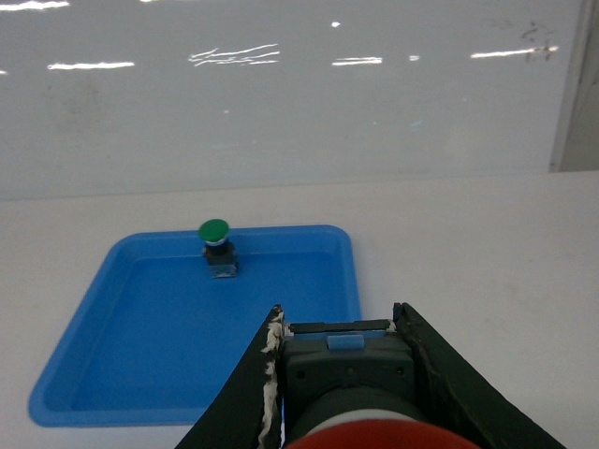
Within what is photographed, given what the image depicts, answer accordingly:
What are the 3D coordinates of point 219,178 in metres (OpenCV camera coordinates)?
(-0.158, -0.101, 0.678)

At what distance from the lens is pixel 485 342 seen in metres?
0.41

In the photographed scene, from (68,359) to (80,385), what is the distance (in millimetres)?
30

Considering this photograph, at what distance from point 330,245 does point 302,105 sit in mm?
256

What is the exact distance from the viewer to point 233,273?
1.597 ft

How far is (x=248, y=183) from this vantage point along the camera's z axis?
68.2 centimetres

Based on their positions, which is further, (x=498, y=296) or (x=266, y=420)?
(x=498, y=296)

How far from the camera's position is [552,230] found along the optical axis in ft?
1.77

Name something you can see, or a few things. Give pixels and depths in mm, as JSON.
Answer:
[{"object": "red button", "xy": [352, 393], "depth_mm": 79}]

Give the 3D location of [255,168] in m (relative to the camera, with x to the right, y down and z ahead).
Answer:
(-0.092, -0.116, 0.670)

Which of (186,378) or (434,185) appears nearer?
(186,378)

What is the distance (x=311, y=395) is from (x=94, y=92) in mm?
695

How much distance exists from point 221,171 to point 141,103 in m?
0.17

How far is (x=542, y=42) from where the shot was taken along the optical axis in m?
0.58

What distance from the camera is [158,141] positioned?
2.134 ft

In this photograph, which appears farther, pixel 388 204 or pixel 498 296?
pixel 388 204

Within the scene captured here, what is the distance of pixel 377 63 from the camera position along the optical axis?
0.59m

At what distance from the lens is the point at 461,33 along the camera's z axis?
578 mm
